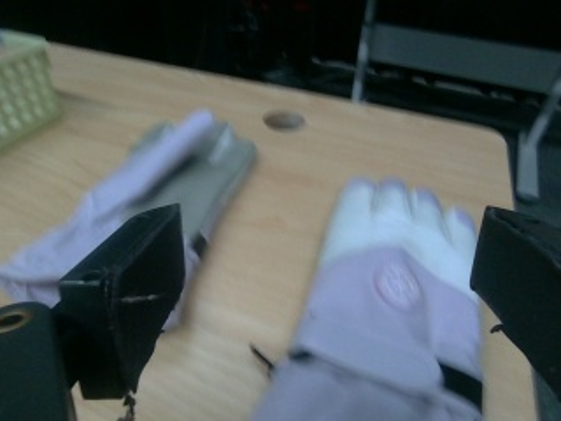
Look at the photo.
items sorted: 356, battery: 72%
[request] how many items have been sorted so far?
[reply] 356 items have been sorted so far.
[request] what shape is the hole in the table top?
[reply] round
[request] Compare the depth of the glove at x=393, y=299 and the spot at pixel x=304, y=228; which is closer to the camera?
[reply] The glove at x=393, y=299 sits closer.
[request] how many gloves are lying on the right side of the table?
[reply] one
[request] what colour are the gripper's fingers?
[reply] black
